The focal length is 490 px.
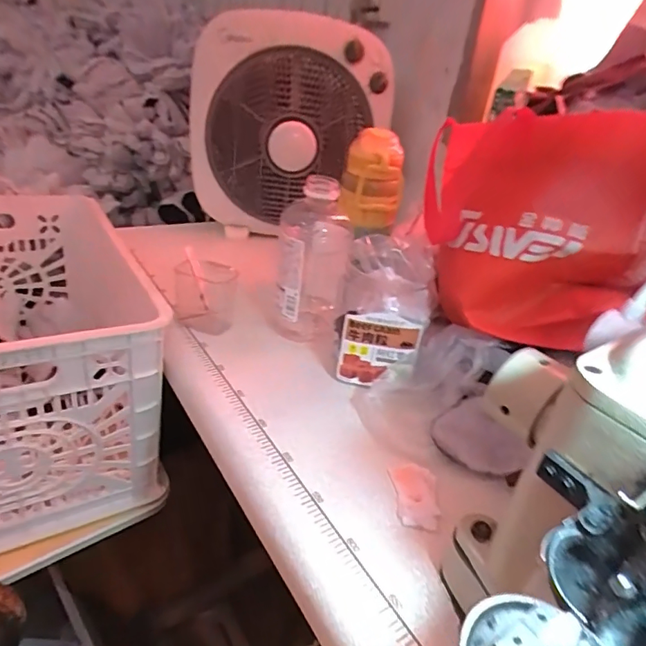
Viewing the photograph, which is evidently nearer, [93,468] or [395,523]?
[395,523]

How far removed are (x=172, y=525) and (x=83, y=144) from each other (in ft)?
2.680

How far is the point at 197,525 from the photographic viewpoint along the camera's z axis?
0.862m

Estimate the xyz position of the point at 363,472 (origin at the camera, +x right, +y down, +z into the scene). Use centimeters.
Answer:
(3.7, 13.7, 44.5)

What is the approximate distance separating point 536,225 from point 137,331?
15.71 inches

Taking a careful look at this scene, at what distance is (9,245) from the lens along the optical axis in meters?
0.809

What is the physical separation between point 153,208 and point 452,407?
37.33 inches

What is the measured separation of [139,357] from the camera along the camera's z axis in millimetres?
530

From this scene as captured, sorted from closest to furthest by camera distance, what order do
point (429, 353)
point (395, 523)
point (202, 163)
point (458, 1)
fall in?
point (395, 523) → point (429, 353) → point (458, 1) → point (202, 163)

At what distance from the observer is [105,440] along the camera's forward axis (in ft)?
1.857

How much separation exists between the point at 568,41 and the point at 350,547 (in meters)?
0.787

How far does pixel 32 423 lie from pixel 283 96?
1.955 ft

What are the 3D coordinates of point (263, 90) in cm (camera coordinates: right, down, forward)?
(-9.4, -36.6, 76.5)

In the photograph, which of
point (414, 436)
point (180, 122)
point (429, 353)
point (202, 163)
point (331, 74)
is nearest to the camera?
point (414, 436)

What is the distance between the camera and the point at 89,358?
1.628 ft

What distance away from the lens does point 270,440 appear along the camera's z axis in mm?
463

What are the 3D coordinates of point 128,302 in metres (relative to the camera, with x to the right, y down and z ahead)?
(-0.361, -0.038, 0.904)

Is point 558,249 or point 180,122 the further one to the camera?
point 180,122

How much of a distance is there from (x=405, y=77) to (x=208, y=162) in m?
0.405

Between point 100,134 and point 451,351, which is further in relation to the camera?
point 100,134

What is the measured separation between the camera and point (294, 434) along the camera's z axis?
475 mm

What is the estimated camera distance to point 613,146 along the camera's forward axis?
37.2 cm

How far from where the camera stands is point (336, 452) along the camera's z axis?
0.460m
